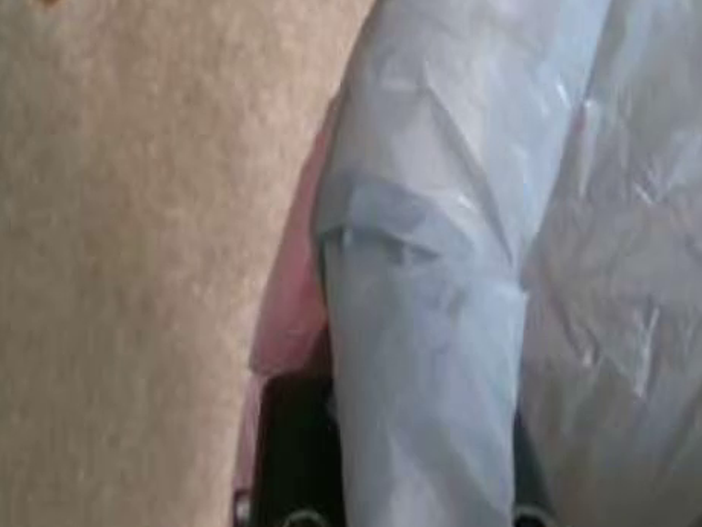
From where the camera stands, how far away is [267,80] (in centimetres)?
62.7

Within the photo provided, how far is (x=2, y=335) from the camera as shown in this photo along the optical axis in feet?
1.336

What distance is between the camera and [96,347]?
0.458 m

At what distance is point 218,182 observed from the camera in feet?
1.856

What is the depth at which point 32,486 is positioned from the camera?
411 mm

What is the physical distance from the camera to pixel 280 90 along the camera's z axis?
63.9 cm

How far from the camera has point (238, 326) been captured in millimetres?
564

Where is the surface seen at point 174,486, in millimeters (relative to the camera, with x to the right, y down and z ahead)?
(-121, 115, 496)

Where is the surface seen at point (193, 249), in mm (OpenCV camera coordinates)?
(-115, -7, 535)

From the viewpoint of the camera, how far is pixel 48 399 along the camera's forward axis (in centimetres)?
42.6

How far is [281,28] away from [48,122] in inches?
9.93

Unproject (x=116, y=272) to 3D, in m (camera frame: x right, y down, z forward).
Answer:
(-0.153, 0.005, 0.478)

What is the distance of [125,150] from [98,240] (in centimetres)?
5.4

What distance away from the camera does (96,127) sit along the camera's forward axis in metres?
0.478
